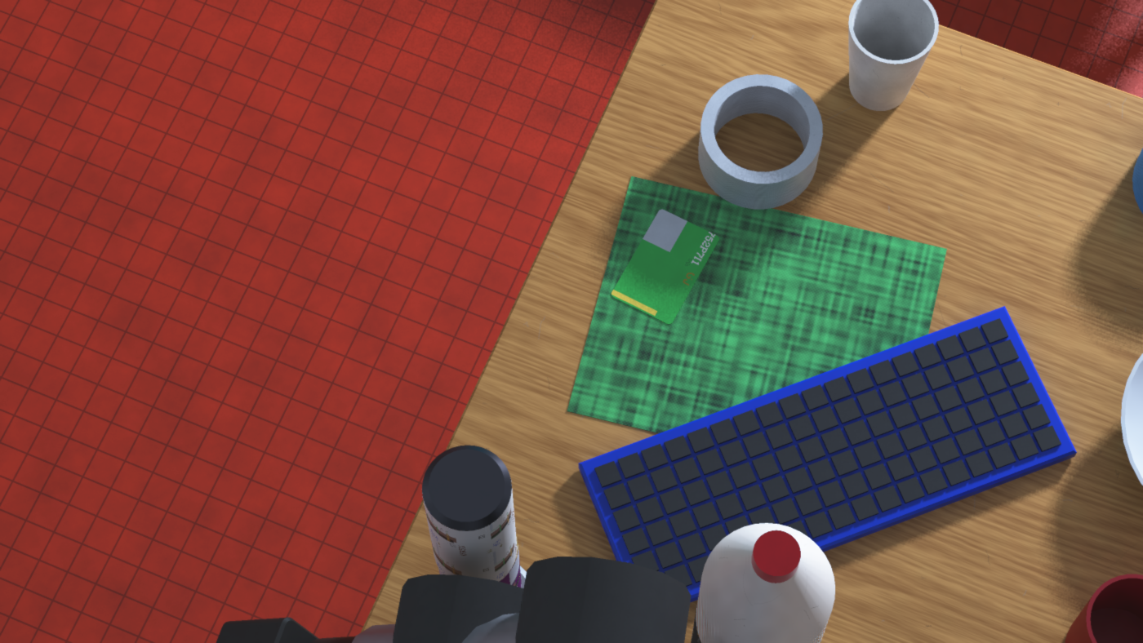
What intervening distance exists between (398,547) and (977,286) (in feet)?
2.586

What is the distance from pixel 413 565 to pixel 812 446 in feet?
1.039

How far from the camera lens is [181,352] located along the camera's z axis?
8.430ft

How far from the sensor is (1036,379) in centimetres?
189.0

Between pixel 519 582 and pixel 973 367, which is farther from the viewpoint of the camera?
pixel 973 367

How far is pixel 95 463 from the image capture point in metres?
2.524

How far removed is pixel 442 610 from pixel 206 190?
126.8 centimetres

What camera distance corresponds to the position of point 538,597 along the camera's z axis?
1.389m

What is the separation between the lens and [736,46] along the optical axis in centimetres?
201.5

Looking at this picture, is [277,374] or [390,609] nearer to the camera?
[390,609]

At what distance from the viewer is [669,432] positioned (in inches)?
73.81

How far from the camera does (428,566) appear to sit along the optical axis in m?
1.850

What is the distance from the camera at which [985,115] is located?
199.1 centimetres

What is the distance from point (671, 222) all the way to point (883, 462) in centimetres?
26.0

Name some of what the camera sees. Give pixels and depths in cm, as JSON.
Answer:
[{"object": "cup", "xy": [891, 41], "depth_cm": 198.2}]

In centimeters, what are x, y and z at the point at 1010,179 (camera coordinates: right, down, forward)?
(35.3, -11.4, 196.9)

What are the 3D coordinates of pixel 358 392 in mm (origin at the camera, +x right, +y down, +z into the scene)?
(-222, 74, 2552)
